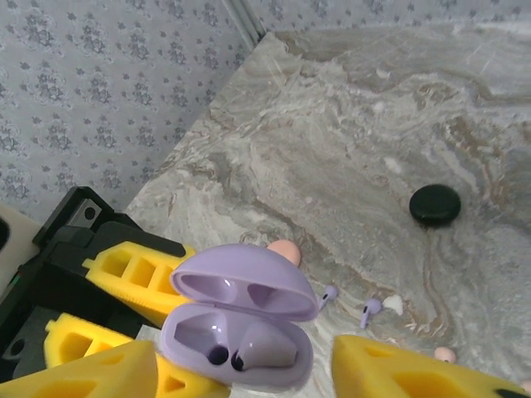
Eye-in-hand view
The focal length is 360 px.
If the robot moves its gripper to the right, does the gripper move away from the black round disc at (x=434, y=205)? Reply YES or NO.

NO

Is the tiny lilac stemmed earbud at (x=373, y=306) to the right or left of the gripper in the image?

Right

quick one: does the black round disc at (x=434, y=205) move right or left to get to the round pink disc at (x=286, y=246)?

Left

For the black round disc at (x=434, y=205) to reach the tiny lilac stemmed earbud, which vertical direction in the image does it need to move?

Down

